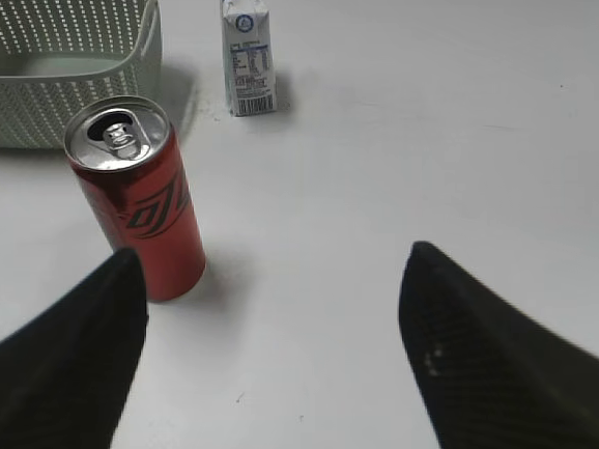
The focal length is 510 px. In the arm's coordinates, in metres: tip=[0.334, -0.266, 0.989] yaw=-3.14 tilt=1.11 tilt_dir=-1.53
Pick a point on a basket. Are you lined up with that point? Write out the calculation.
Basket: at (52, 107)
Going straight down, the gripper lands: below the image
Offset right in the image ~ -0.177 m
Offset up in the image ~ 0.234 m
Image right, in the arm's axes = (cos(yaw), sin(yaw)) = (cos(-3.14), sin(-3.14)) = (-1.000, -0.002)
Image up, in the arm's axes = (-sin(yaw), cos(yaw)) = (0.002, -1.000)
Move = offset right * image right + offset up * image up = -0.177 * (-1.000, -0.002) + 0.234 * (0.002, -1.000) = (0.177, -0.234) m
Target = tip + move = (0.334, -0.266) + (0.177, -0.234) = (0.511, -0.500) m
Distance to move = sqrt(0.177**2 + (-0.234)**2) = 0.293 m
Lined up (within 0.02 m)? 0.293 >= 0.02, so no
